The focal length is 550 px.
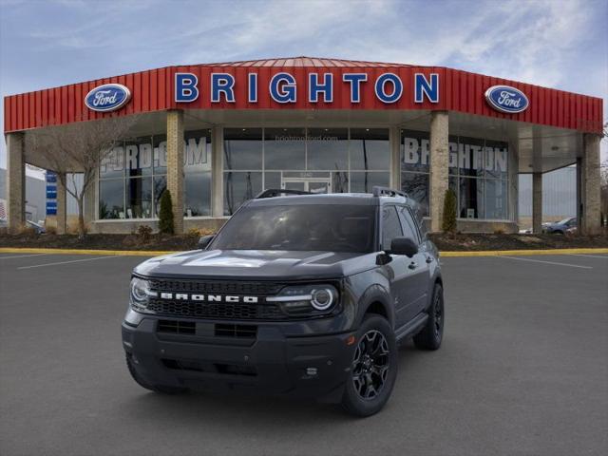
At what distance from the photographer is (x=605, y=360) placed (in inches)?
221

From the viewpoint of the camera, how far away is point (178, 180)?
2233 centimetres

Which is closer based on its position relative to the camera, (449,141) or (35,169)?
(449,141)

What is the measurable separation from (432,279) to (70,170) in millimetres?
31404

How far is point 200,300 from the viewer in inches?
145

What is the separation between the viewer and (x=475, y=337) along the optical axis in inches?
260

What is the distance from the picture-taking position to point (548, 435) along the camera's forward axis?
3.65 m

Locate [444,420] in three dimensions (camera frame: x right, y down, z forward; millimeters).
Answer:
(1005, 1380, 3916)

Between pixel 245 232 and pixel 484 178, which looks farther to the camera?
pixel 484 178

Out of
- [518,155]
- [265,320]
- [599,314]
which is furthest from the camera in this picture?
[518,155]

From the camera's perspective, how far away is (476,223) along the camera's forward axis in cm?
2723

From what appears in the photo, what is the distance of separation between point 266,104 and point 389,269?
18.2m

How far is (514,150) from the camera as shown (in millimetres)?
31641

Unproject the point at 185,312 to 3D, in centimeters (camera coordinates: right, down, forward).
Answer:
(-81, 58, 376)

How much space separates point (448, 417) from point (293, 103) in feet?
62.2

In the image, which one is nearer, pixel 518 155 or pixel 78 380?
pixel 78 380

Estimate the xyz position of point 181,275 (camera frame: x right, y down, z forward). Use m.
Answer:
(-0.84, 0.33, 3.77)

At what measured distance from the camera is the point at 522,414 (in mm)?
4043

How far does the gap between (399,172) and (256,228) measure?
2153cm

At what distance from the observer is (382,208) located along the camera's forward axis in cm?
502

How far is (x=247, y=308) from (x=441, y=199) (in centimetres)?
1963

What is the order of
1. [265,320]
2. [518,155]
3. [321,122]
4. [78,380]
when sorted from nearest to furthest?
[265,320]
[78,380]
[321,122]
[518,155]

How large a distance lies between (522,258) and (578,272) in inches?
156
